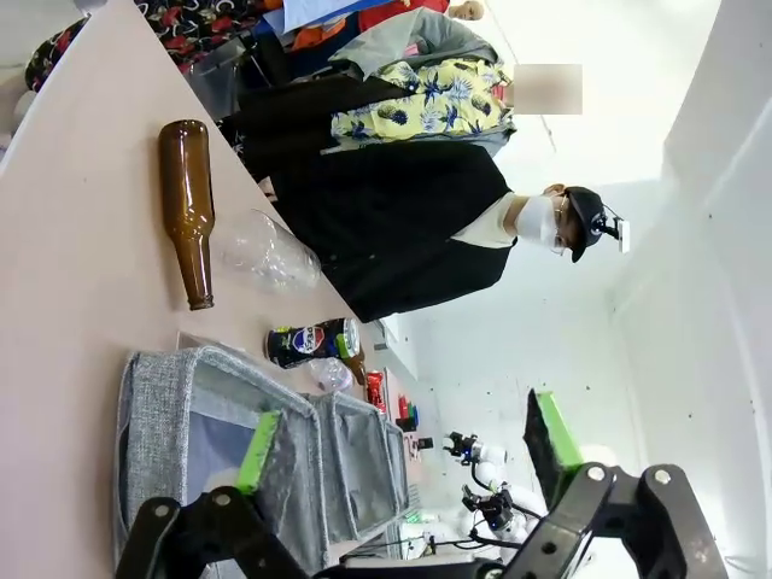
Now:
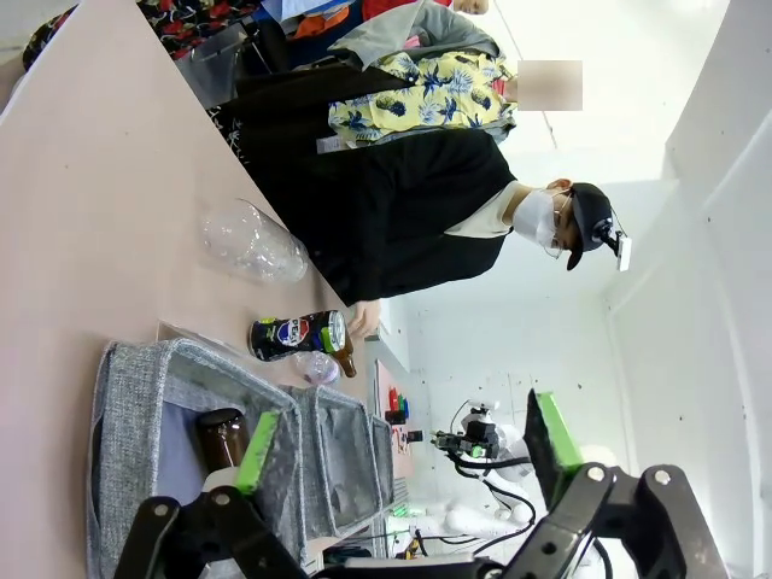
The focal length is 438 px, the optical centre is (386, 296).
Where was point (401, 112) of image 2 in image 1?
[402, 121]
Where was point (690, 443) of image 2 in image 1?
[700, 439]
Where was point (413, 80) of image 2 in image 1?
[413, 88]
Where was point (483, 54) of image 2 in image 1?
[481, 60]
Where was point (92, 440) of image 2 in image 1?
[118, 449]
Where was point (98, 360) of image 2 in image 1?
[121, 369]
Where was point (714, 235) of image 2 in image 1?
[716, 231]
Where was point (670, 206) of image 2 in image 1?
[671, 205]
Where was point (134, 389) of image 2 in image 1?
[160, 396]
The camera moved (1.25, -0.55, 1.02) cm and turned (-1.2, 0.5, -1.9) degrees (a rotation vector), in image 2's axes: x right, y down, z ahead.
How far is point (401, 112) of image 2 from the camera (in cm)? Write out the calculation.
Match in image 1: (402, 121)
Lens distortion: too large to triangulate
Depth ≈ 120.5 cm
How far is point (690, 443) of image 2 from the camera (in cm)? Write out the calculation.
Match in image 1: (700, 439)
Lens distortion: too large to triangulate
Depth ≈ 218.3 cm
